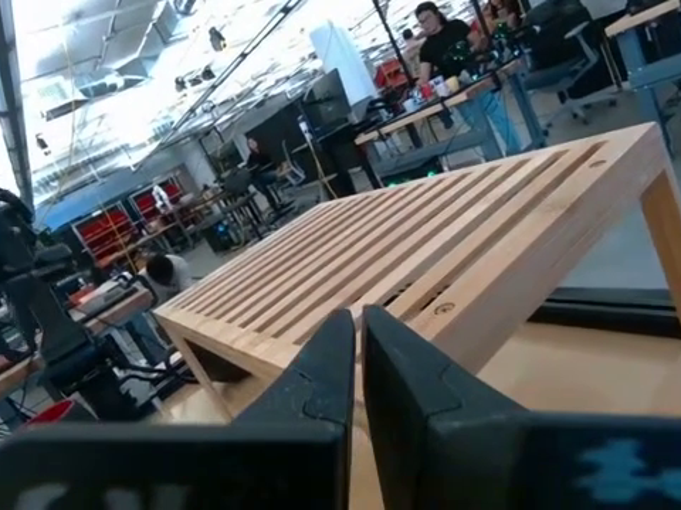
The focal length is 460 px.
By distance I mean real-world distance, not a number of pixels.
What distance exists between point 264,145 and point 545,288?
3.973 m

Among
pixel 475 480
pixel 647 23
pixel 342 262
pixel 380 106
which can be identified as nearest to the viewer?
pixel 475 480

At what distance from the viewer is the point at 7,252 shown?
0.469 meters

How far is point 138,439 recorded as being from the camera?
34 millimetres

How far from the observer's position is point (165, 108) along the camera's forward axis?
4717 millimetres

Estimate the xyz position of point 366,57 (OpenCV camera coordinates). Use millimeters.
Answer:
(210, -1622, 3794)

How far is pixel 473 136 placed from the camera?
9.943 ft

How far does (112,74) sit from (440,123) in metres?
3.327

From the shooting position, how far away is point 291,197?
4034 mm

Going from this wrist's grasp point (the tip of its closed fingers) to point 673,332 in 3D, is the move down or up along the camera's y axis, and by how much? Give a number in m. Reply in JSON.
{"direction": "down", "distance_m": 0.038}

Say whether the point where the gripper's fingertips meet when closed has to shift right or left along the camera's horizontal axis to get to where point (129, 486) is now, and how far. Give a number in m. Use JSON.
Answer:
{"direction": "left", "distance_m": 0.019}

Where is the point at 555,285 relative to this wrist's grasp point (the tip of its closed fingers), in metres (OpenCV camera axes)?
(0.100, -0.004, 0.119)

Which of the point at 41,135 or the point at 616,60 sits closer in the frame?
the point at 616,60

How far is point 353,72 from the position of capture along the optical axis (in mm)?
3729

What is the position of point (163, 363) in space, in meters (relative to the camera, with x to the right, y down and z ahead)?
(-0.305, 0.187, 0.776)

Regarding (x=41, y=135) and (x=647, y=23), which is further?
(x=41, y=135)

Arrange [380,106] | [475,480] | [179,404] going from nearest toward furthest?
[475,480], [179,404], [380,106]

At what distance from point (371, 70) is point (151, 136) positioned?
7.907ft

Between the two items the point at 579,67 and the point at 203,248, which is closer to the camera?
the point at 579,67

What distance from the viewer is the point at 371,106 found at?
136.93 inches

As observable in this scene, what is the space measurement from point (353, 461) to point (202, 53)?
5.072 metres

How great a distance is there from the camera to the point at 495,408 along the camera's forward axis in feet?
0.206

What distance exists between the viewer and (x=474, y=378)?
0.072 m

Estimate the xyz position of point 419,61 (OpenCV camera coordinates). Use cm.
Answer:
(53.7, -133.3, 320.8)

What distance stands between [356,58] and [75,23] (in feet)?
8.018

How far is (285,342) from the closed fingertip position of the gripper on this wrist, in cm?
13.9

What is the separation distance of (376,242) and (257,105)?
193.11 inches
